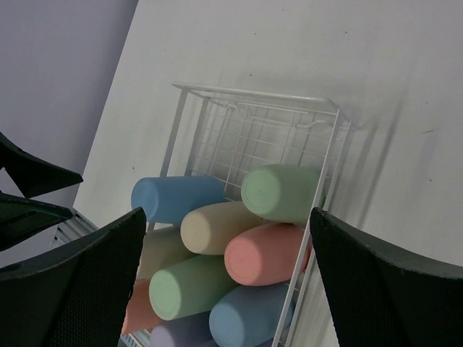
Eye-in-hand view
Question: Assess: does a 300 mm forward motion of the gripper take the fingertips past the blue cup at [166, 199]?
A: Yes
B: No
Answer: A

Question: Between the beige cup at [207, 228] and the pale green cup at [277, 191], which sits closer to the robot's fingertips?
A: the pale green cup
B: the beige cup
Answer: A

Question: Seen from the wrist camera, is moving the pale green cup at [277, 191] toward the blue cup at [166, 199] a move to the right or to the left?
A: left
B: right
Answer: A

